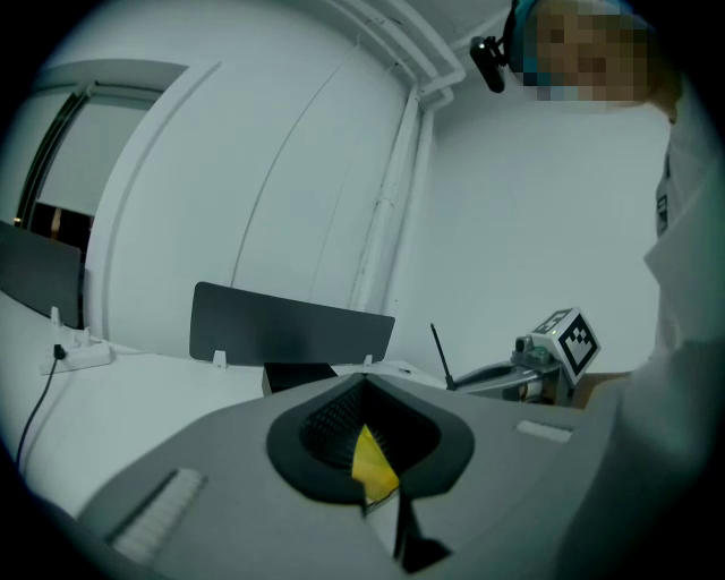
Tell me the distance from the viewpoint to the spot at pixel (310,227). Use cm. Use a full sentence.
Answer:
Relative to the camera, the spot at pixel (310,227) sits at a depth of 66.0 centimeters.
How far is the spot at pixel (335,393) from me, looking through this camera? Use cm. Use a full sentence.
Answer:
The distance between the lens and the spot at pixel (335,393) is 7.4 centimeters.
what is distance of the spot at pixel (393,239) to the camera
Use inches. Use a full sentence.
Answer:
The camera is separated from the spot at pixel (393,239) by 37.4 inches.
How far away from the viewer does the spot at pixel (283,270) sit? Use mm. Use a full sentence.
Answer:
From the lens, the spot at pixel (283,270) is about 619 millimeters away.
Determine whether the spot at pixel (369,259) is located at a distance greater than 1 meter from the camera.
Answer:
no
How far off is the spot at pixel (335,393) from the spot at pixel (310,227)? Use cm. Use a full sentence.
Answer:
A straight line from the spot at pixel (310,227) to the spot at pixel (335,393) would be 68.9 centimeters long.
